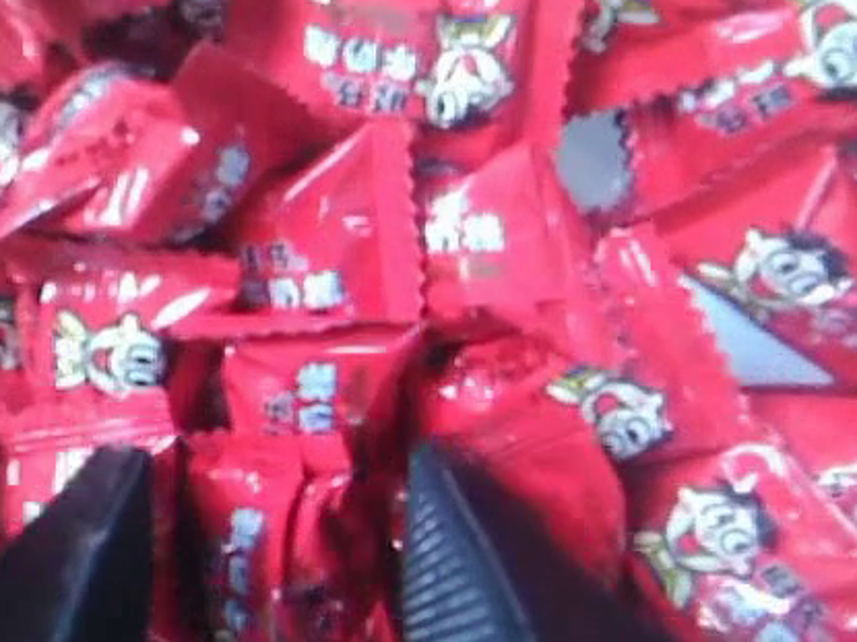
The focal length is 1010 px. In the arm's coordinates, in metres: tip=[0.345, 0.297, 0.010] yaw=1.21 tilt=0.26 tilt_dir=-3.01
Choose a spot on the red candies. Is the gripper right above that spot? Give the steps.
Red candies: pixel (271, 554)
Going straight down, the gripper lands at: (278, 512)
Offset right in the image ≈ 0.000 m
Offset up in the image ≈ -0.001 m
Image right, in the arm's axes = (cos(yaw), sin(yaw)) = (cos(1.21), sin(1.21)) = (0.353, 0.936)
Image up, in the arm's axes = (-sin(yaw), cos(yaw)) = (-0.936, 0.353)
Move = offset right · image right + offset up · image up = 0.000 · (0.353, 0.936) + (-0.001) · (-0.936, 0.353) = (0.001, 0.000) m
Goal = tip + move = (0.345, 0.297) + (0.001, 0.000) = (0.346, 0.297) m
Length of the move = √(0.001² + 0.000²) = 0.001 m
Lined up (within 0.02 m)? 0.001 < 0.02, so yes
